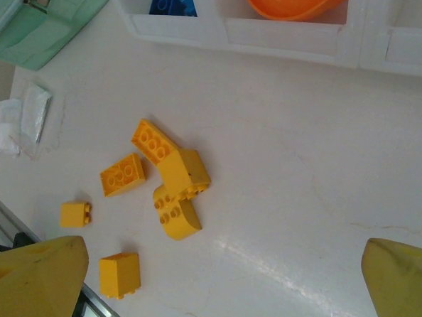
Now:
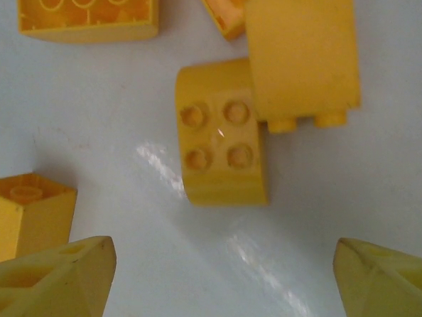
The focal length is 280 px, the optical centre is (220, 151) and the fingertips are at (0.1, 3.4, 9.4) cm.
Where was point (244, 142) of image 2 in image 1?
[174, 207]
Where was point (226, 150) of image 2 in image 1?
[170, 212]
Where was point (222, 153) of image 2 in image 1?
[169, 213]
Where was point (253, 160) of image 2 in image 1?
[180, 212]
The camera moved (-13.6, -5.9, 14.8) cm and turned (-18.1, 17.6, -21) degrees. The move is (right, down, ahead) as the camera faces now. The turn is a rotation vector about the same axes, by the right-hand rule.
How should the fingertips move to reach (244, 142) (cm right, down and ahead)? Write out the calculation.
Same point in image 1: (174, 207)
Lens distortion: small
Corrected for the turn = (174, 207) rotated by (18.1, -17.6, 21) degrees = (77, 81)
Disparity in x = 77 - 244 = -167 px
Pixels from centre = 77 - 220 = -143 px
Depth = (focal length · move right - pixels from centre · move ahead) / disparity = (280 · (-13.6) - (-143) · 14.8) / (-167) = (-3808 - (-2116.4)) / (-167) = -1691.6 / (-167) = 10.1 cm
Right of the camera = (x - centre x) · depth / focal length = (244 - 220) · 10.1 / 280 = 0.9 cm
Down from the camera = (y - centre y) · depth / focal length = (142 - 151) · 10.1 / 280 = -0.3 cm
Offset = (right, down, depth) - fingertips = (0.9, -0.3, 10.1) - (0.1, 3.4, 9.4) = (0.8, -3.7, 0.7) cm
Between the fingers? no
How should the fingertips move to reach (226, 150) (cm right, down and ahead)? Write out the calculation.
Same point in image 1: (170, 212)
Lens distortion: small
Corrected for the turn = (170, 212) rotated by (18.1, -17.6, 21) degrees = (70, 84)
Disparity in x = 70 - 226 = -156 px
Pixels from centre = 70 - 220 = -150 px
Depth = (focal length · move right - pixels from centre · move ahead) / disparity = (280 · (-13.6) - (-150) · 14.8) / (-156) = (-3808 - (-2220)) / (-156) = -1588 / (-156) = 10.2 cm
Right of the camera = (x - centre x) · depth / focal length = (226 - 220) · 10.2 / 280 = 0.2 cm
Down from the camera = (y - centre y) · depth / focal length = (150 - 151) · 10.2 / 280 = 0.0 cm
Offset = (right, down, depth) - fingertips = (0.2, 0.0, 10.2) - (0.1, 3.4, 9.4) = (0.1, -3.4, 0.8) cm
Between the fingers? no
